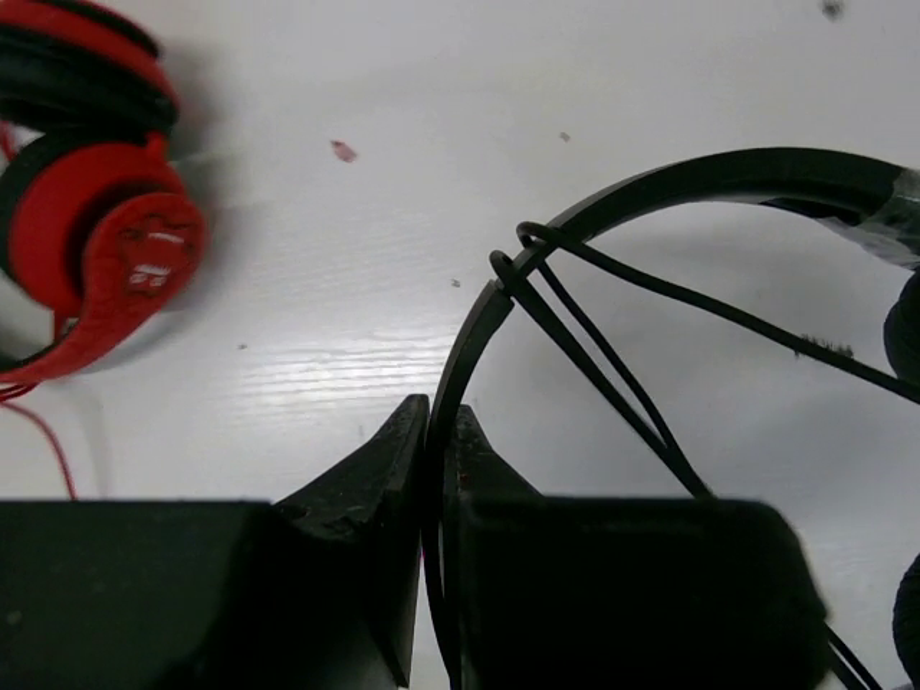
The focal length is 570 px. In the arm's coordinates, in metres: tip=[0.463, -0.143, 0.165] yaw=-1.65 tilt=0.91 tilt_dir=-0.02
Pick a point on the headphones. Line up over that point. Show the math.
Headphones: pixel (104, 233)
Going straight down, the gripper lands at: (470, 387)
Error right in the picture ≈ -0.149 m
Error up in the picture ≈ 0.065 m
Picture right, in the arm's axes = (cos(yaw), sin(yaw)) = (cos(-1.65), sin(-1.65)) = (-0.079, -0.997)
Picture up, in the arm's axes = (-sin(yaw), cos(yaw)) = (0.997, -0.079)
Move = error right * picture right + error up * picture up = -0.149 * (-0.079, -0.997) + 0.065 * (0.997, -0.079) = (0.077, 0.143) m
New position = tip + move = (0.463, -0.143) + (0.077, 0.143) = (0.540, 0.000) m
Length of the move = sqrt(0.077^2 + 0.143^2) = 0.162 m
Lined up already (within 0.02 m)? 0.162 >= 0.02, so no
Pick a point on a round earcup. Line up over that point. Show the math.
Round earcup: pixel (72, 176)
Going straight down, the gripper lands at: (470, 387)
Error right in the picture ≈ -0.159 m
Error up in the picture ≈ 0.088 m
Picture right, in the arm's axes = (cos(yaw), sin(yaw)) = (cos(-1.65), sin(-1.65)) = (-0.079, -0.997)
Picture up, in the arm's axes = (-sin(yaw), cos(yaw)) = (0.997, -0.079)
Move = error right * picture right + error up * picture up = -0.159 * (-0.079, -0.997) + 0.088 * (0.997, -0.079) = (0.100, 0.152) m
New position = tip + move = (0.463, -0.143) + (0.100, 0.152) = (0.563, 0.009) m
Length of the move = sqrt(0.100^2 + 0.152^2) = 0.182 m
Lined up already (within 0.02 m)? 0.182 >= 0.02, so no
